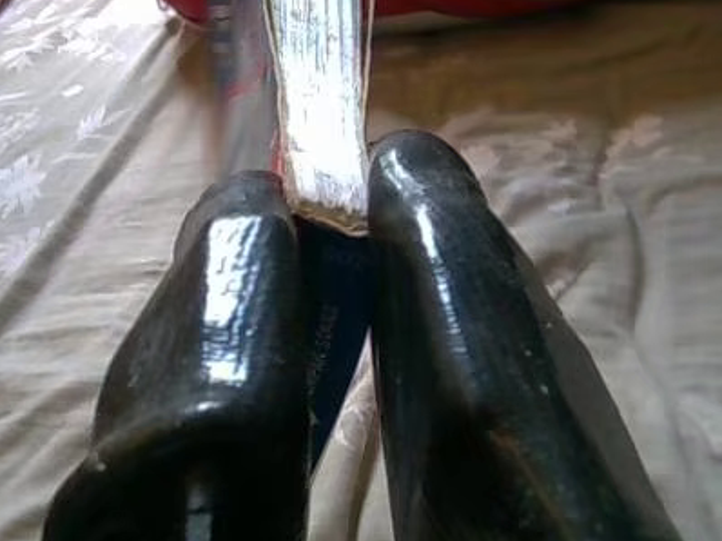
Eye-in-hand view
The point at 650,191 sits 49 centimetres from the camera.
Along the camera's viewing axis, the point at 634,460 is 8 centimetres out.
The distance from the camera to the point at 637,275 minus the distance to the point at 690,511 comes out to 11 centimetres.
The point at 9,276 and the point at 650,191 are 48 centimetres apart.
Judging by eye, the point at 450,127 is 58 centimetres from the camera.
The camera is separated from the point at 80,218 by 59 centimetres.
